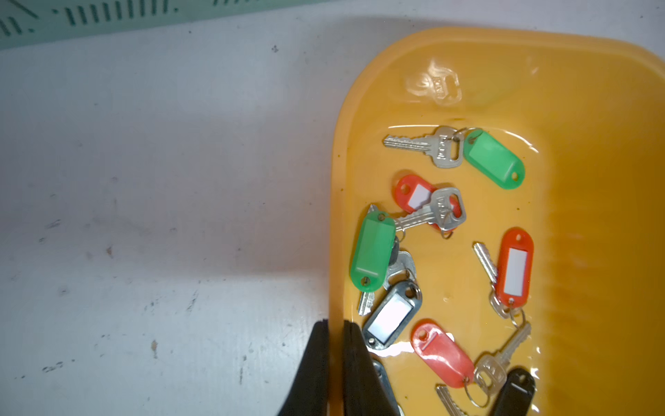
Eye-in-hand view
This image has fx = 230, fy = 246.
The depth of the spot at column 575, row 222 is 0.15 m.
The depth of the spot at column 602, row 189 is 0.14 m.
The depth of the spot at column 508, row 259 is 0.16 m.
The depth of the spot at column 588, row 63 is 0.11 m.
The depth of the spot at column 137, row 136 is 0.14 m.
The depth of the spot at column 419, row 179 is 0.15 m.
